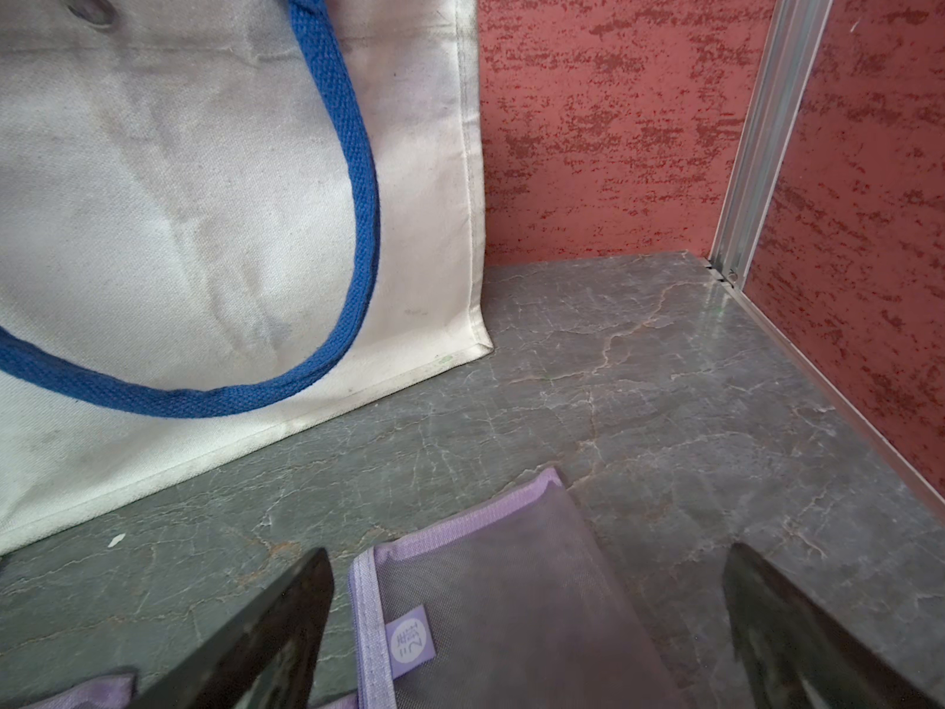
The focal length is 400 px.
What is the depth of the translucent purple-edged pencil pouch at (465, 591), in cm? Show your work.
True span ≈ 13.0 cm
Opposite edges: (351, 594), (621, 588)
Span in pixels = √((621 − 351)² + (594 − 588)²) = 270 px
Depth = focal length × true span ÷ span in pixels = 400 × 13.0 ÷ 270 = 19.3 cm
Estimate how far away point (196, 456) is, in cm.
24.7
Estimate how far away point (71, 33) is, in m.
0.132
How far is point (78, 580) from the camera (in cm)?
20.1
